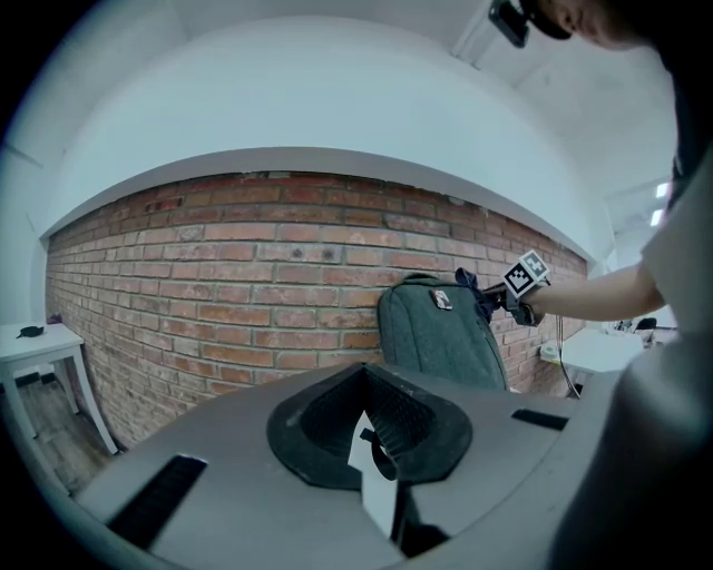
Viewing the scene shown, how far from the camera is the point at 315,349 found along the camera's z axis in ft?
1.40

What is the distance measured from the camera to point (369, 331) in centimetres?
45.5

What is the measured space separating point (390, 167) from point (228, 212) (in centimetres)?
47.1

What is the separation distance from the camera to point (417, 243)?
1.616 ft

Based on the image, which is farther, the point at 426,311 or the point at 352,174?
the point at 352,174

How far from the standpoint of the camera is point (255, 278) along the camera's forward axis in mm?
409

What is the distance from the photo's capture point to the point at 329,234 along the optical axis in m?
0.45

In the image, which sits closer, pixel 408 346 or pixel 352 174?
pixel 408 346

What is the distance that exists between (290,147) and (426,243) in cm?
45.5

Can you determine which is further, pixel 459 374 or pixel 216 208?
pixel 216 208

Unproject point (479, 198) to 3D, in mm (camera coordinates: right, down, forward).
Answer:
(410, -285, 454)

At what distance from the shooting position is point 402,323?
1.055ft

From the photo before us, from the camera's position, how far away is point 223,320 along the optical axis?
387 millimetres

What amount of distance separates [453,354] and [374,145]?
47.7cm

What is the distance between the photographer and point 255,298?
1.335 feet

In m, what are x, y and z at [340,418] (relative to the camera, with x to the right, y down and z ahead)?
(-0.010, 0.077, 0.080)

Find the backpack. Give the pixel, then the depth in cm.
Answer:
(435, 335), 29.5 cm

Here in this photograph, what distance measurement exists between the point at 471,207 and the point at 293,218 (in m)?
0.64
